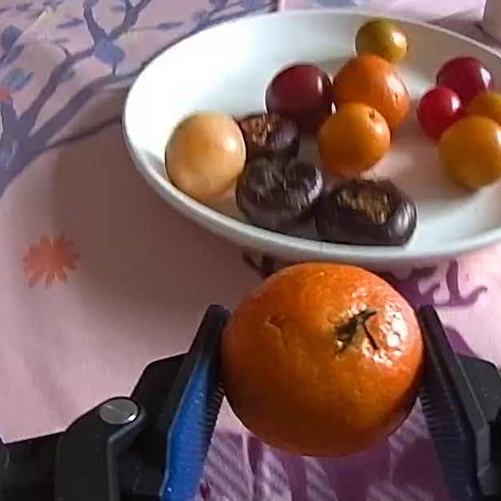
Measure the width of the orange at pixel (324, 351) from the image. Answer: 0.042 m.
Which is nearer in depth, the orange at pixel (324, 351) or the white oval plate? Answer: The orange.
